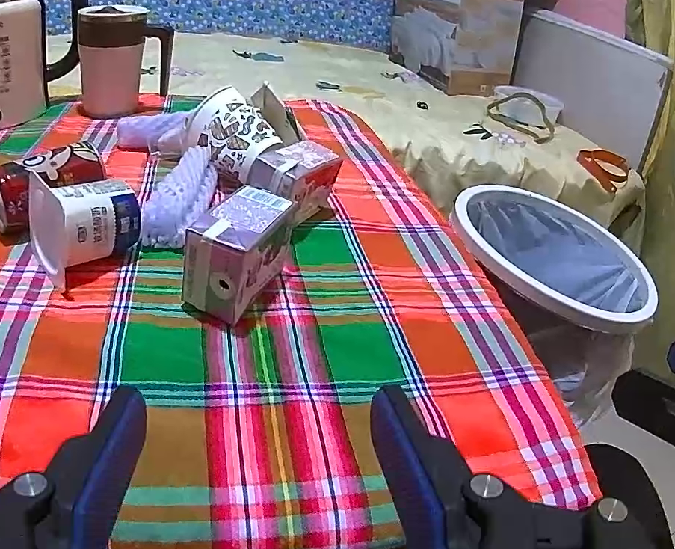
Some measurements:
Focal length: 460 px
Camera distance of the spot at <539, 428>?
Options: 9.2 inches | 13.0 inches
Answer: 9.2 inches
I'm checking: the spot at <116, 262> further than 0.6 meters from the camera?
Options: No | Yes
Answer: No
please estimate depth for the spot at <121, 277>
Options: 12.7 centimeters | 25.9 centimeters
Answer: 25.9 centimeters
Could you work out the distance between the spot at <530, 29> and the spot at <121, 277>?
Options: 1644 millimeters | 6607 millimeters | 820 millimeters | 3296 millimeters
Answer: 1644 millimeters
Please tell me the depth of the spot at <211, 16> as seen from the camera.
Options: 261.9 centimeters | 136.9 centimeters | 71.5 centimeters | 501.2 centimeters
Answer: 136.9 centimeters
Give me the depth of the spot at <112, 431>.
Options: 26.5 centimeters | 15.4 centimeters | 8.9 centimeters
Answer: 8.9 centimeters
